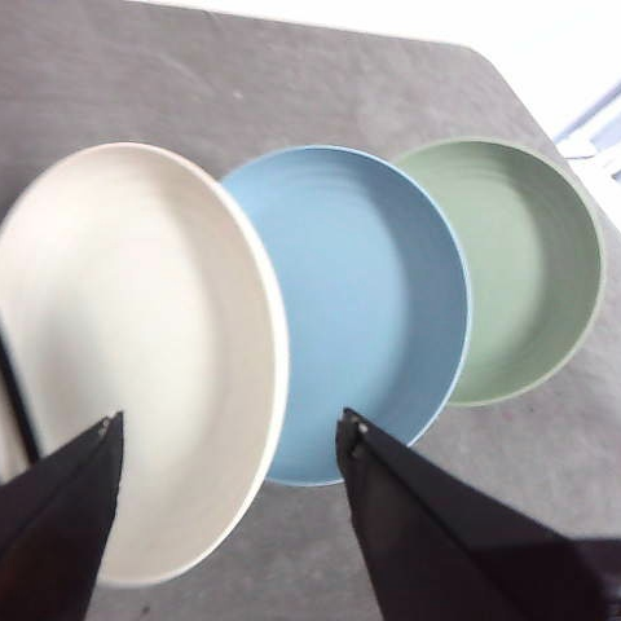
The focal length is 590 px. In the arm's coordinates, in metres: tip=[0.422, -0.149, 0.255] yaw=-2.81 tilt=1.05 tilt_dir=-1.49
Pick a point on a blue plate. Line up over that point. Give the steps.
Blue plate: at (361, 246)
Spot straight below the gripper: (47, 615)
Error right in the image ≈ 0.129 m
Error up in the image ≈ 0.189 m
Image right, in the arm's axes = (cos(yaw), sin(yaw)) = (cos(-2.81), sin(-2.81)) = (-0.946, -0.326)
Image up, in the arm's axes = (-sin(yaw), cos(yaw)) = (0.326, -0.946)
Move = error right × image right + error up × image up = 0.129 × (-0.946, -0.326) + 0.189 × (0.326, -0.946) = (-0.060, -0.221) m
Target = tip + move = (0.422, -0.149) + (-0.060, -0.221) = (0.362, -0.370) m
Distance to move = √((-0.060)² + (-0.221)²) = 0.229 m
Lined up to begin with (within 0.02 m)? 0.229 ≥ 0.02, so no
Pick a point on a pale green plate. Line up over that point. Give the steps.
Pale green plate: at (523, 223)
Spot straight below the gripper: (47, 615)
Error right in the image ≈ 0.269 m
Error up in the image ≈ 0.254 m
Image right, in the arm's axes = (cos(yaw), sin(yaw)) = (cos(-2.81), sin(-2.81)) = (-0.946, -0.326)
Image up, in the arm's axes = (-sin(yaw), cos(yaw)) = (0.326, -0.946)
Move = error right × image right + error up × image up = 0.269 × (-0.946, -0.326) + 0.254 × (0.326, -0.946) = (-0.172, -0.328) m
Target = tip + move = (0.422, -0.149) + (-0.172, -0.328) = (0.250, -0.477) m
Distance to move = √((-0.172)² + (-0.328)²) = 0.370 m
Lined up to begin with (within 0.02 m)? 0.370 ≥ 0.02, so no
